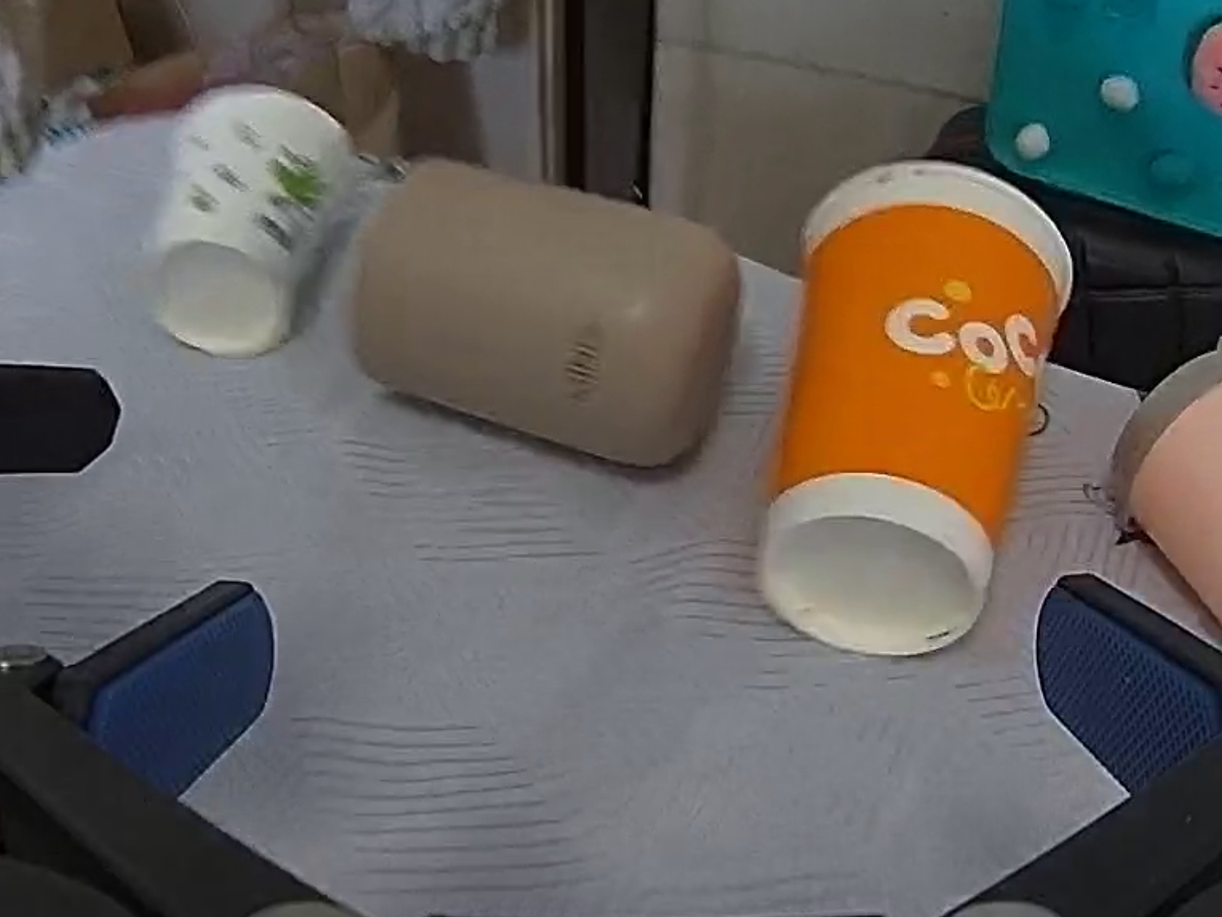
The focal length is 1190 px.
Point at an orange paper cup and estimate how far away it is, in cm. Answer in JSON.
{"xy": [933, 270], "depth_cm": 32.9}
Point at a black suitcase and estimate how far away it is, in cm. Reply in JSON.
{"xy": [1155, 293], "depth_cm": 79.1}
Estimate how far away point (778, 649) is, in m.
0.31
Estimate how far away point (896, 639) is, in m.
0.30
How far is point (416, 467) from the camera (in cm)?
35.7
